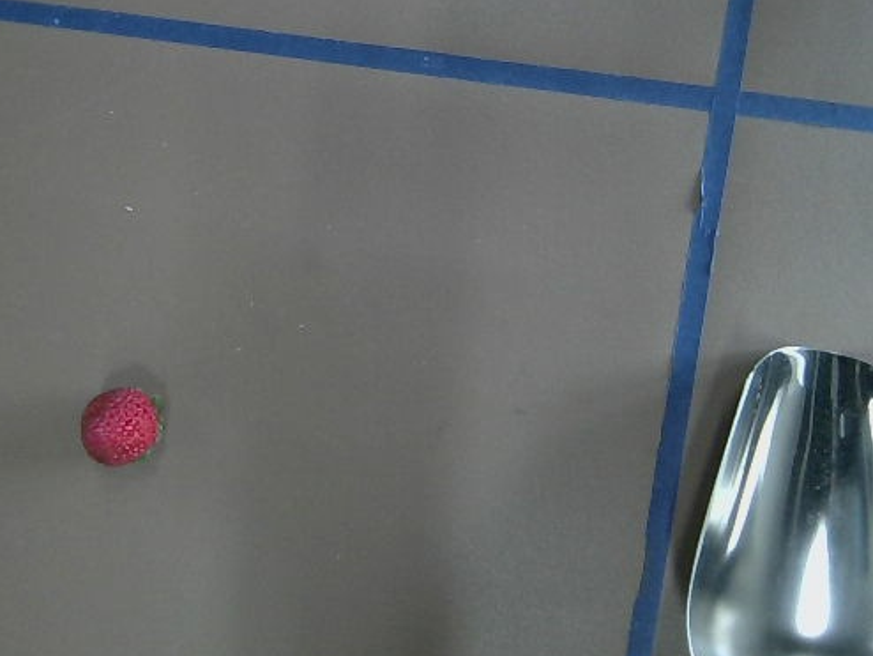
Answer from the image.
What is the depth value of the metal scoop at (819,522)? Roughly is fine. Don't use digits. thirty-one centimetres
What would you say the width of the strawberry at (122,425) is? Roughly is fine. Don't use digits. three centimetres
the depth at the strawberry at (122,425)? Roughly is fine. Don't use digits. thirty-three centimetres
